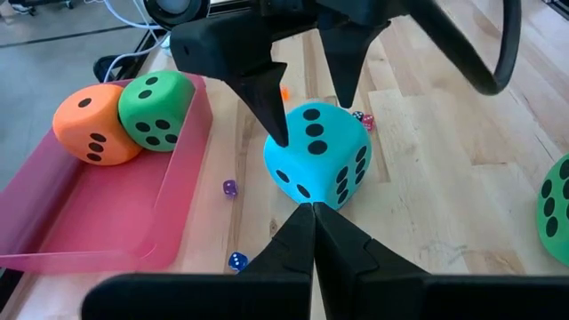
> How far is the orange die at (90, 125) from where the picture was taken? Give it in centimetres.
33.6 cm
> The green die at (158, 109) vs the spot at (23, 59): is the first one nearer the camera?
yep
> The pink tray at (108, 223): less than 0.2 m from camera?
nope
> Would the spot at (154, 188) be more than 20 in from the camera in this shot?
nope
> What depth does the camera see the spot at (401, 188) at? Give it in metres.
0.302 m
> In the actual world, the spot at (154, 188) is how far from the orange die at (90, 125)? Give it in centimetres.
10.2 cm
